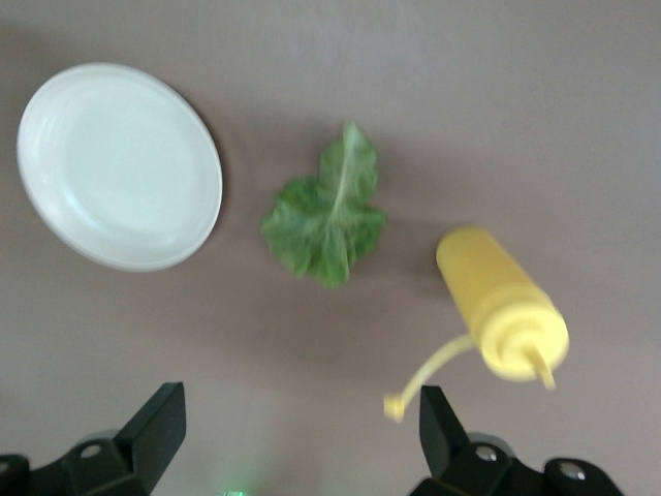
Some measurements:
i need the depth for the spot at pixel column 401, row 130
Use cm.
38.9
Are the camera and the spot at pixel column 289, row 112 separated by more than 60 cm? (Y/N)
N
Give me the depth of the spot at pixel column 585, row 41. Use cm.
35.4
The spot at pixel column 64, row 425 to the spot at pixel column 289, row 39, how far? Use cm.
57.8
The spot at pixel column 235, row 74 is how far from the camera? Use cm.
37.4
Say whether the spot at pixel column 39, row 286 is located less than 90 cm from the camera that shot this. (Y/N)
Y
